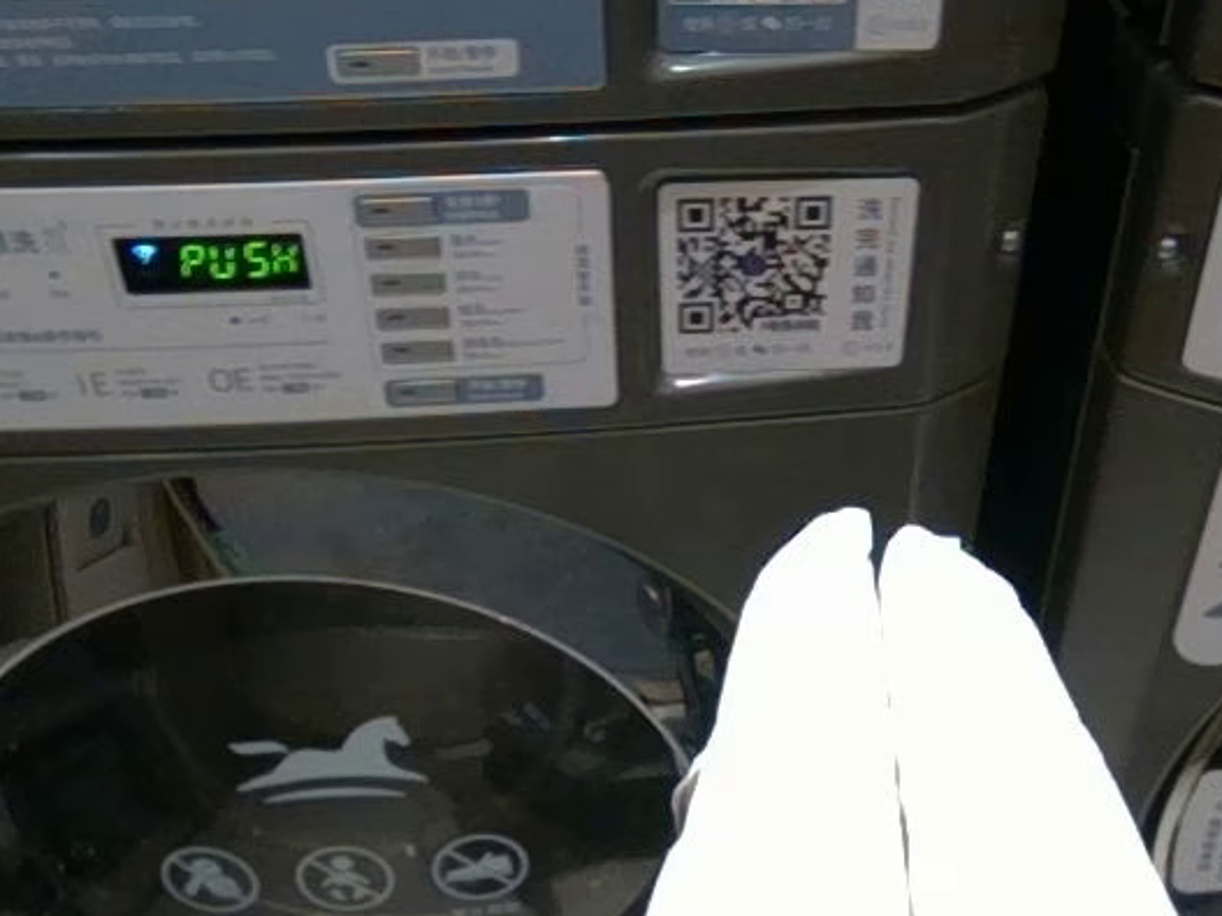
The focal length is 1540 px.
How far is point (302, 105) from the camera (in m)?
0.530
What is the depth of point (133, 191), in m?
0.546
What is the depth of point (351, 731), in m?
0.783
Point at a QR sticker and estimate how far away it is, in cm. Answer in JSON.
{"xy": [782, 246], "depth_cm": 59.7}
